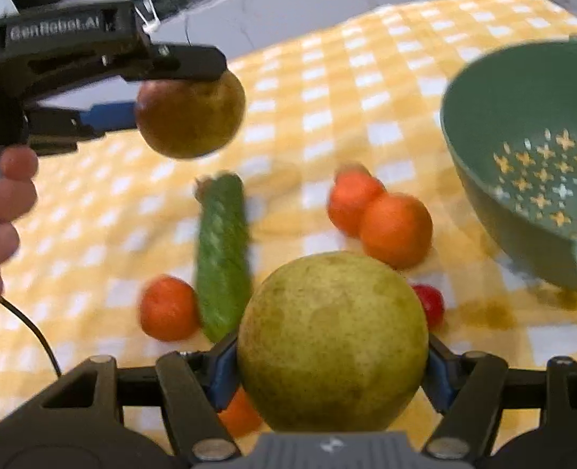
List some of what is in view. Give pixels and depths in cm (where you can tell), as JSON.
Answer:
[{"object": "tomato", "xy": [428, 302]}, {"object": "cucumber", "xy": [222, 257], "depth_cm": 26.1}, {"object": "tangerine", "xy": [168, 307], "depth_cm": 25.2}, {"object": "yellow checked cloth", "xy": [381, 57], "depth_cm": 44.4}, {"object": "yellow-green pear", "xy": [333, 342], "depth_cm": 9.3}, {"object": "cable", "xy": [42, 340]}]

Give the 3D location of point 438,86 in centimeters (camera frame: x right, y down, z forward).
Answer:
(14.6, -14.9, 36.0)

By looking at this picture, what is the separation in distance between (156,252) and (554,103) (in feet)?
1.158

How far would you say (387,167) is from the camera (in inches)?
12.16

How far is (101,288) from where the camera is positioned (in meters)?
0.347

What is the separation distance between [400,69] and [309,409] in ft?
1.333

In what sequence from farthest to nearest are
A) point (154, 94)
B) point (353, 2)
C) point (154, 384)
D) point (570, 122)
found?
1. point (353, 2)
2. point (570, 122)
3. point (154, 94)
4. point (154, 384)

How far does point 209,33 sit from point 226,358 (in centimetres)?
178.4

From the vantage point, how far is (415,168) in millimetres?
297

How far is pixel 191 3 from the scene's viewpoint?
166.3cm

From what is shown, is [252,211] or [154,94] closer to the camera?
[154,94]

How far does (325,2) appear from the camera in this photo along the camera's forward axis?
149.7 cm

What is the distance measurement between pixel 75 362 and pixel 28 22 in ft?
0.919

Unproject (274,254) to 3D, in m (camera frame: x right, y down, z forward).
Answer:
(-0.011, 0.014, 0.293)

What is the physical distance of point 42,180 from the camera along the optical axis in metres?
0.629

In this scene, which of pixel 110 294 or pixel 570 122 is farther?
pixel 110 294

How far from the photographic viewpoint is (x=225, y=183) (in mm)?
324

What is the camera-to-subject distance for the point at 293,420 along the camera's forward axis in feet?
0.319
